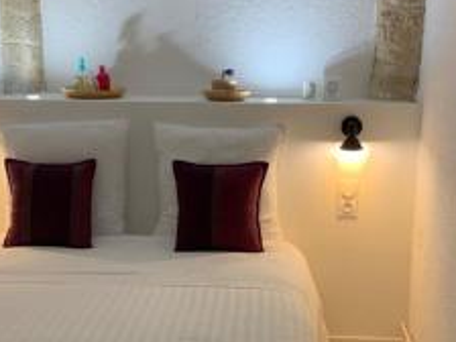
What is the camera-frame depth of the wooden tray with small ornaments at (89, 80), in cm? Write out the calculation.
Opposite edges: (64, 91), (123, 91)
Physical size across the line of sight ≈ 29.5 cm
Size in the image = 123 − 64 = 59 px
Focal length ≈ 730 px
Distance = focal length × physical size / size in the image = 730 × 29.5 / 59 = 365.0 cm
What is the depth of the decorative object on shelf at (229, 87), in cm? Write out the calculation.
Opposite edges: (204, 94), (249, 94)
Physical size across the line of sight ≈ 21.7 cm
Size in the image = 249 − 204 = 45 px
Distance = focal length × physical size / size in the image = 730 × 21.7 / 45 = 352.0 cm
